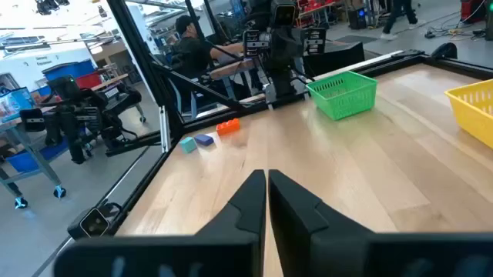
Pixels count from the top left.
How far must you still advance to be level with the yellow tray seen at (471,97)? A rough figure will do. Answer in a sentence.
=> Depth-wise, along the approach, the yellow tray seen at (471,97) lies in front of the fingers by 10 inches.
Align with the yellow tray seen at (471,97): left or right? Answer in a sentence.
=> To line up with the yellow tray seen at (471,97), the gripper must shift right.
